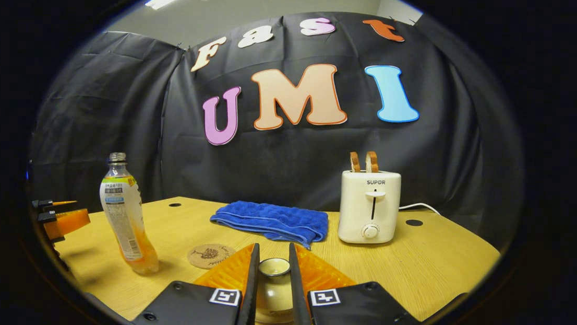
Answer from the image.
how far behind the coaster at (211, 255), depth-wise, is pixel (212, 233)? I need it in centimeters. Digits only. 12
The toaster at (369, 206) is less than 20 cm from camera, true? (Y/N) N
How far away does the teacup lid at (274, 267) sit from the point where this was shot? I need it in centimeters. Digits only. 11
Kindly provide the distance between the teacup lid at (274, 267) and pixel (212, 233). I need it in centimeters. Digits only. 33
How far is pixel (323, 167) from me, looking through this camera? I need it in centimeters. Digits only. 64
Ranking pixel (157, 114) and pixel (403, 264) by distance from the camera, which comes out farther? pixel (157, 114)
